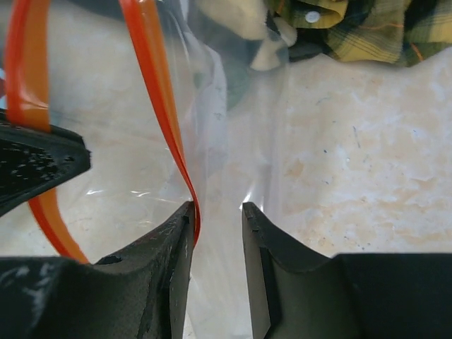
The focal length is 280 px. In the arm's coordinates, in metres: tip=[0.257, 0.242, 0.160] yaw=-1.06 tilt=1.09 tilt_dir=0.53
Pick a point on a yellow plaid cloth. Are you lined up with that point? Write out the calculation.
Yellow plaid cloth: at (399, 32)
Going straight down, the gripper lands at: (225, 220)
Gap right in the picture: about 0.163 m
Gap up in the picture: about 0.171 m
Picture right, in the arm's axes = (cos(yaw), sin(yaw)) = (cos(-1.06), sin(-1.06)) = (0.489, -0.872)
Picture up, in the arm's axes = (-sin(yaw), cos(yaw)) = (0.872, 0.489)
Move = gap right * picture right + gap up * picture up = 0.163 * (0.489, -0.872) + 0.171 * (0.872, 0.489) = (0.229, -0.059) m
Goal = tip + move = (0.257, 0.242) + (0.229, -0.059) = (0.486, 0.183) m
Length of the move = sqrt(0.229^2 + (-0.059)^2) = 0.236 m
Lined up (within 0.02 m)? 0.236 >= 0.02, so no
